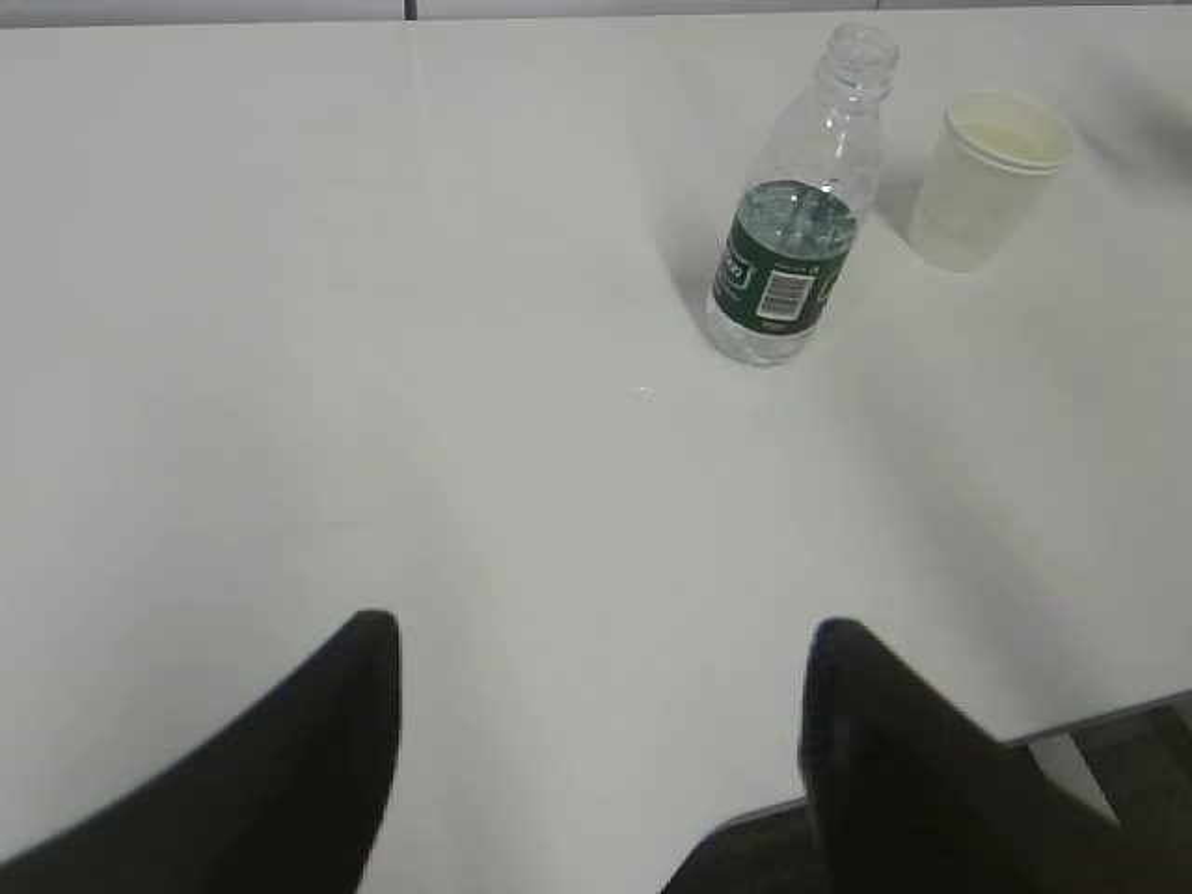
Q1. Confirm or deny: the cup is wider than 11 cm. True or false?
A1. False

Q2. Distance of the bottle at 812,181 relative to the cup at 1002,144? Report lengths in centimeters.
A2. 16.6 cm

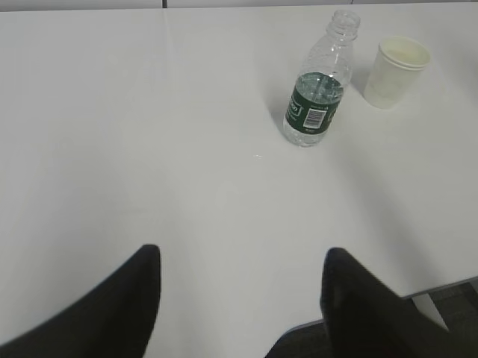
Q3. Distance of the cup at 402,57 relative to the bottle at 326,72? Report lengths in centimeters.
A3. 16.5 cm

